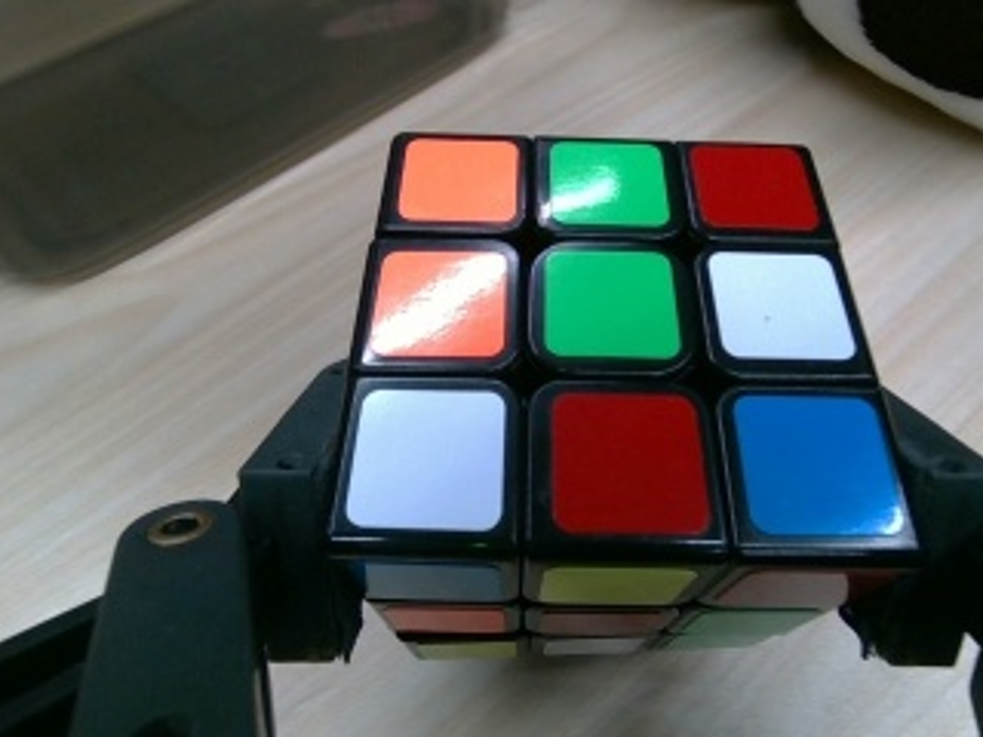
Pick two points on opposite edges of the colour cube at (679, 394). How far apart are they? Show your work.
Physical span ≈ 5.6 cm
Edge pixels: (351, 394), (883, 394)
Apparent span = 883 − 351 = 532 px
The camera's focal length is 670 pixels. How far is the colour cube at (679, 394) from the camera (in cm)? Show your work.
Depth = focal length × physical span / apparent span = 670 × 5.6 / 532 = 7.1 cm
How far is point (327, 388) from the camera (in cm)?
8.5
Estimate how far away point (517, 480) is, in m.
0.07
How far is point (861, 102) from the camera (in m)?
0.22
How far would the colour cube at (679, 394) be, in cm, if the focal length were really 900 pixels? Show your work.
Depth = focal length × physical span / apparent span = 900 × 5.6 / 532 = 9.5 cm
